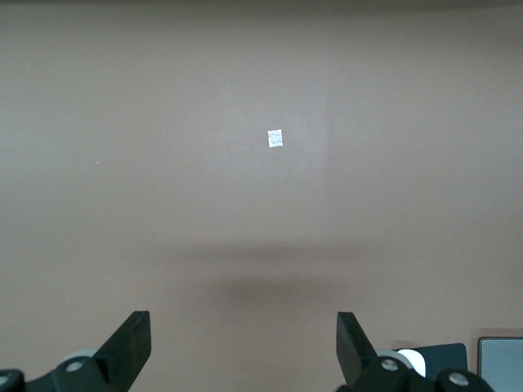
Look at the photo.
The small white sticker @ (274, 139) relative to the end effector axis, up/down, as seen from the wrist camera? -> 13.4 cm up in the wrist view.
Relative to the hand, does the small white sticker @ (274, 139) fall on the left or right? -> Right.
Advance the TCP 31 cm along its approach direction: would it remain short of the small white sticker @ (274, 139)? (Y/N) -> Y.
